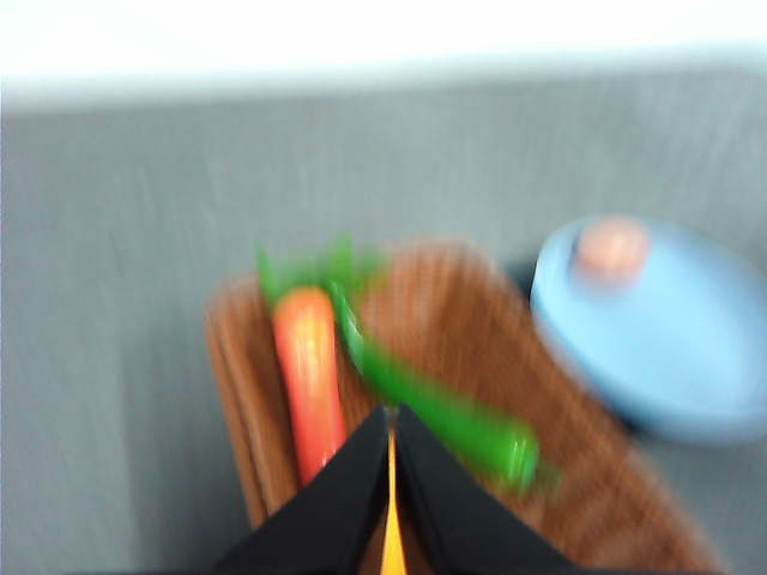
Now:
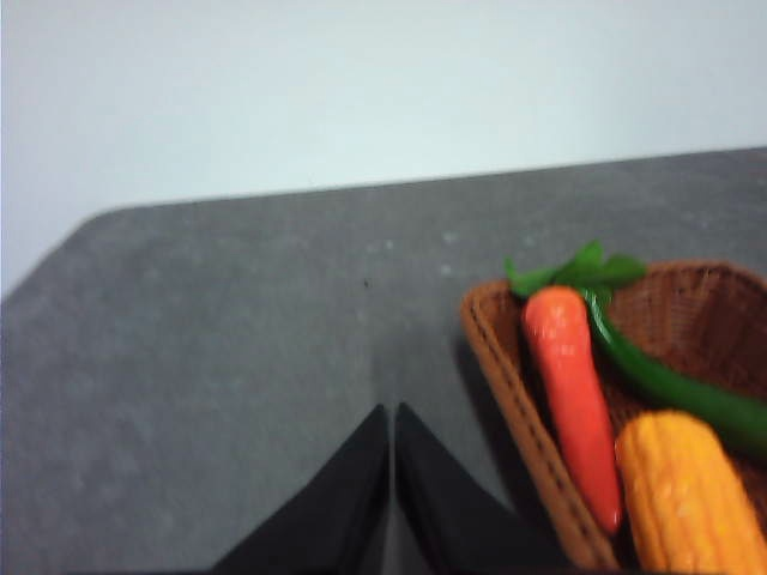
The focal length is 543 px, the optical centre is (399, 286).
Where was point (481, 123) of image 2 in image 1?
[257, 31]
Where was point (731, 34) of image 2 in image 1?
out of view
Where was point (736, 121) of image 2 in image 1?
[514, 43]
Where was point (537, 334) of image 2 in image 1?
[284, 343]
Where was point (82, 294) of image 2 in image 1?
out of view
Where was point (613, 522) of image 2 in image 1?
hidden
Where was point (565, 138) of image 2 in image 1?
[351, 52]
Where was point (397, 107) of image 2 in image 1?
[150, 5]
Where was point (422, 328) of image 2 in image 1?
[180, 308]
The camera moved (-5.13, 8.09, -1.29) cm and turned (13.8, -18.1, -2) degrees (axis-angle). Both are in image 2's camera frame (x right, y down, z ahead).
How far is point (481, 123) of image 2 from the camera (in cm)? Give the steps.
Match in image 1: (257, 31)
Lens distortion: small
Without the rotation = (257, 31) rotated by (-13.8, 18.1, 2) degrees = (442, 181)
Disparity in y = 181 - 123 = 58 px
Pixels from centre = 181 - 286 = -105 px
Depth = (focal length × move down - pixels from centre × move ahead) / disparity = (543 × 8.09 - (-105) × (-1.29)) / 58 = (4392.87 - 135.45) / 58 = 4257.42 / 58 = 73.4 cm
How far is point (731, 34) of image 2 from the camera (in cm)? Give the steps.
Match in image 1: out of view, so can't triangulate
Depth by eye ≈ 71.5 cm
